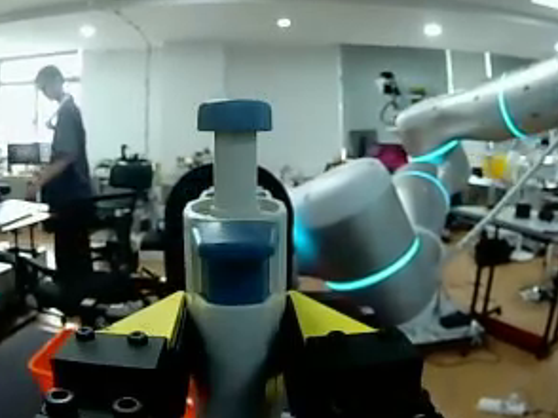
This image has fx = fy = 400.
Is the point at (441, 29) or the point at (133, 168) the nearer one? Answer: Closer: the point at (133, 168)
Let me check the distance from the point at (156, 246) to the point at (496, 67). Answer: I get 5.59 meters.
Between the point at (156, 246) and the point at (285, 44), which is at greater depth? Answer: The point at (285, 44) is farther.
Which one's further back, the point at (171, 166) or the point at (522, 369)? Answer: Probably the point at (171, 166).
Give the 3D distance separating the point at (441, 29) and the point at (285, 44). Answer: About 2.08 meters.
Estimate the camera's range to the point at (496, 67). Answer: About 5.36 meters from the camera.
